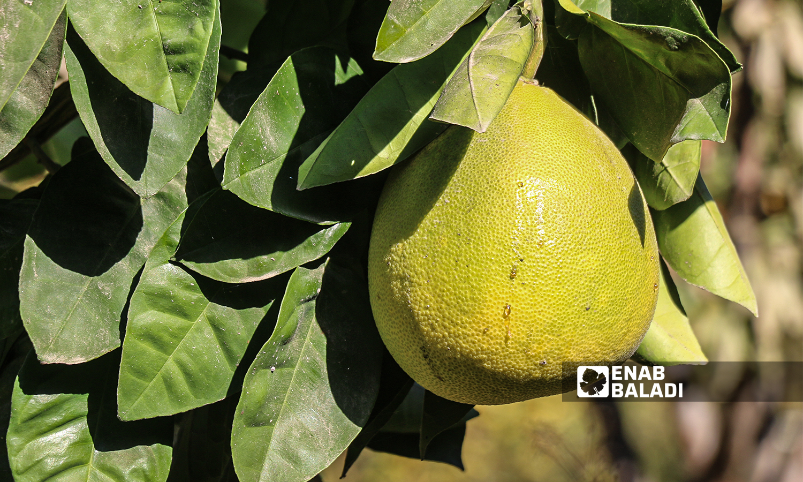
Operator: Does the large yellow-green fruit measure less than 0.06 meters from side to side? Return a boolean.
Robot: false
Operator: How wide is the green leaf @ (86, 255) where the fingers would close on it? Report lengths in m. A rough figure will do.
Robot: 0.06
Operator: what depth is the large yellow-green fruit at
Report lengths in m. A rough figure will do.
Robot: 0.39
